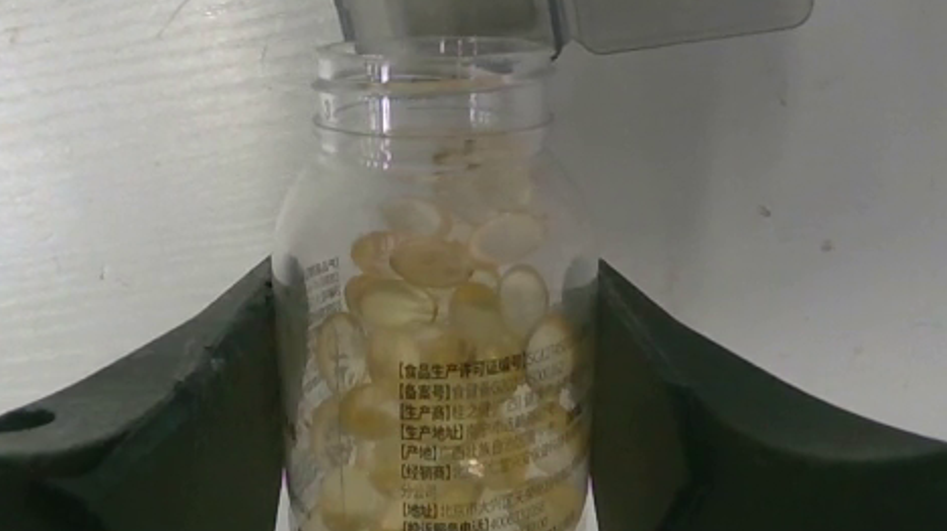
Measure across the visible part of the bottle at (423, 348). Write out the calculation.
Actual size ~ 4.7 cm
Edges: (278, 348), (591, 348)
Apparent size = 591 - 278 = 313 px
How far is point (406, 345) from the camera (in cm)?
10.6
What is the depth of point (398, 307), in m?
0.11
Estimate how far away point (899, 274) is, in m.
0.17
